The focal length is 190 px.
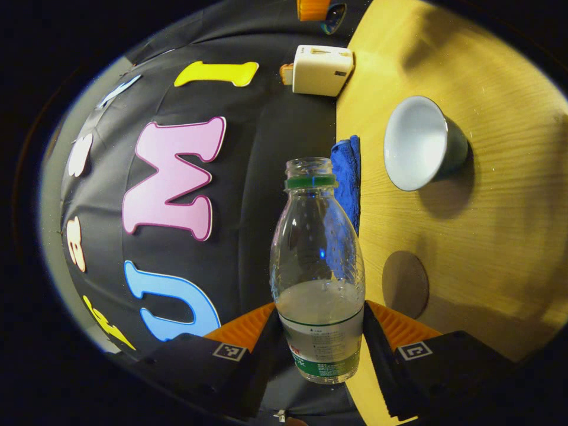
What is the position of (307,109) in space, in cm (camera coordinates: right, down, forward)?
(5.5, -34.6, 48.7)

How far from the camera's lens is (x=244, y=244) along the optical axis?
0.447 metres

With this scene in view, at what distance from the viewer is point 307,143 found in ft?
1.576

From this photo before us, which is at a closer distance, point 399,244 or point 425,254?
point 425,254

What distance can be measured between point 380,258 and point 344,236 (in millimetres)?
146

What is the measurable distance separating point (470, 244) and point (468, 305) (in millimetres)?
44

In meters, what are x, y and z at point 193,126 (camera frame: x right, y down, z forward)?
(-0.258, -0.259, 0.428)

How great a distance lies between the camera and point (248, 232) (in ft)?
1.474

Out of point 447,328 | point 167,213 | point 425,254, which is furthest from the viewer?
point 167,213

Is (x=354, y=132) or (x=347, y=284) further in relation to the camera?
(x=354, y=132)

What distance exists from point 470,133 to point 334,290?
135 mm

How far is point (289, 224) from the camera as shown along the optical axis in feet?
0.318

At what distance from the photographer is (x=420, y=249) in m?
0.123

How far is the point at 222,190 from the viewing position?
443 millimetres

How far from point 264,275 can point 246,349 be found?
0.403 metres

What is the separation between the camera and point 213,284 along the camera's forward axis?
429mm

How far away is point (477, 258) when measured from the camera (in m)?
0.062
